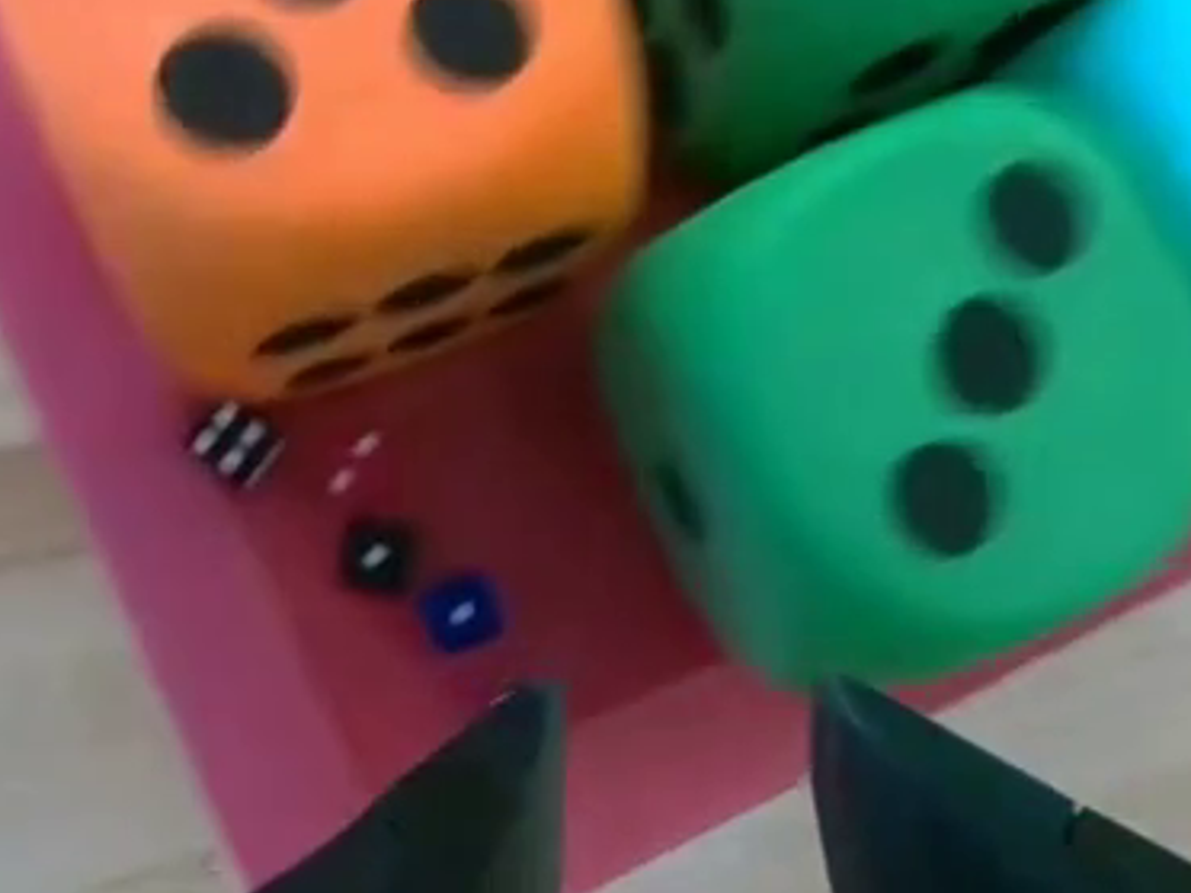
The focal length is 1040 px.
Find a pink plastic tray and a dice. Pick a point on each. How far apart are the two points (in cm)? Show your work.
Pink plastic tray: at (318, 699), depth ≈ 20.9 cm
Dice: at (340, 123), depth ≈ 13.2 cm
Gap across the image ≈ 8.9 cm
Depth gap = 20.9 - 13.2 = 7.7 cm
Total distance = √(gap across the image² + depth gap²) = √(8.9² + 7.7²) = 11.8 cm
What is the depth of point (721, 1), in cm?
16.6
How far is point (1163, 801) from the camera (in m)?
0.24
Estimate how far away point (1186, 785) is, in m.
0.24
